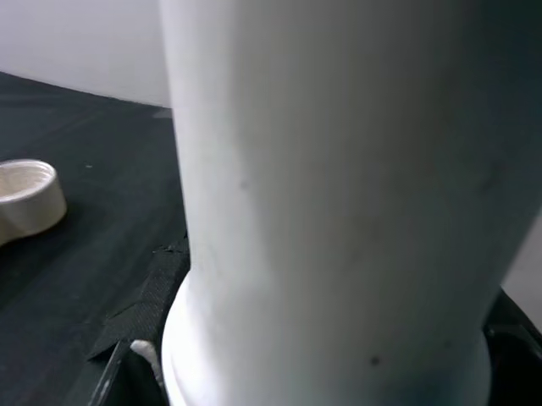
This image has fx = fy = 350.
1. what depth is the surface at (38, 221) at
A) 14.5 in
B) 10.0 in
C) 6.9 in
B
2. Which is at a greater distance from the camera, the surface at (177, 380) or the surface at (92, 298)?
A) the surface at (177, 380)
B) the surface at (92, 298)
B
3. how far away is the surface at (38, 221) from the surface at (185, 291)
A) 4.5 in
B) 20.0 in
C) 42.1 in
D) 9.5 in
D
4. Straight-line distance, the surface at (362, 379) to the surface at (48, 315)?
A) 8.3 in
B) 4.1 in
A
